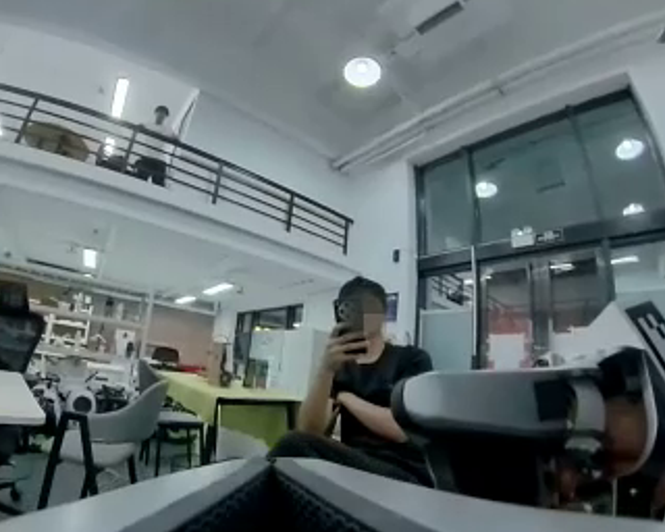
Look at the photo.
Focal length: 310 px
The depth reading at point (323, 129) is 5.56 m.
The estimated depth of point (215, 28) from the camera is 3.85 m.
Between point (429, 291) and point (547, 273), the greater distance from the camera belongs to point (429, 291).
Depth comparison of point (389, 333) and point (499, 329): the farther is point (389, 333).
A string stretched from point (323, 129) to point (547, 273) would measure 4.17 m.
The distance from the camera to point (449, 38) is 3.81 m.
